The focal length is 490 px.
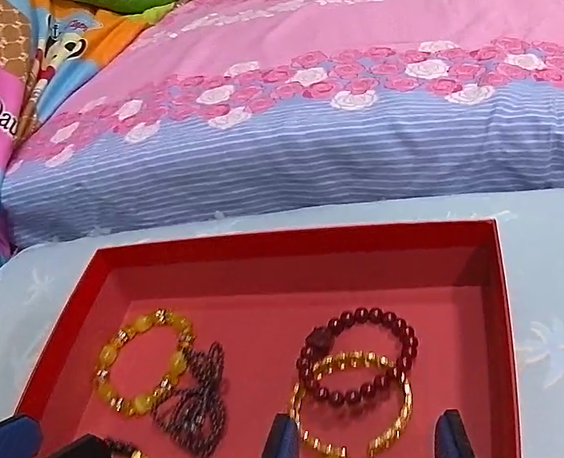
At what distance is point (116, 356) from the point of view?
0.968 feet

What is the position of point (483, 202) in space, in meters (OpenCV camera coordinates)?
(0.131, -0.020, 0.308)

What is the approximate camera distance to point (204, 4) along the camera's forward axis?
2.591 feet

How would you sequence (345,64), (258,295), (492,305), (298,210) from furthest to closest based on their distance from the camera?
(345,64)
(298,210)
(258,295)
(492,305)

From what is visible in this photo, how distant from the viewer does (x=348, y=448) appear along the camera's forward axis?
20.8cm

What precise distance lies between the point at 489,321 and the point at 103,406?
0.224m

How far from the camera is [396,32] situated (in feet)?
1.600

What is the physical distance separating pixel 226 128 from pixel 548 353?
0.980 ft

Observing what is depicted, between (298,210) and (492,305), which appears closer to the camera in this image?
(492,305)

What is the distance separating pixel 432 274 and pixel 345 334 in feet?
0.190

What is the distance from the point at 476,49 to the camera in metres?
0.417

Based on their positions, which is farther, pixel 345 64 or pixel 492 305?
pixel 345 64

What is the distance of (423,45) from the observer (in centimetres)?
44.8

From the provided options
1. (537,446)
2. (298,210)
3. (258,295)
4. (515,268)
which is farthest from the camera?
(298,210)

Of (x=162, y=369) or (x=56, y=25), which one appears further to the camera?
(x=56, y=25)

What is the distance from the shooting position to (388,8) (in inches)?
21.86

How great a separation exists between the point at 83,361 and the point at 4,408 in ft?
0.299

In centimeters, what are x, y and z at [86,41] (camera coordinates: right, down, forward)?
(-30.6, -29.3, 68.4)

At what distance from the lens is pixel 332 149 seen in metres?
0.366

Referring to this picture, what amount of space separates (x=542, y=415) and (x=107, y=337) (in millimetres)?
258

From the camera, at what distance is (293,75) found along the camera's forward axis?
1.492 ft

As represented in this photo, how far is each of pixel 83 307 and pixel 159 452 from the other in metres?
0.103

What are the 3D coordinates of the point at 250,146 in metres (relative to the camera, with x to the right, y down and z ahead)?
(-0.025, -0.065, 0.386)
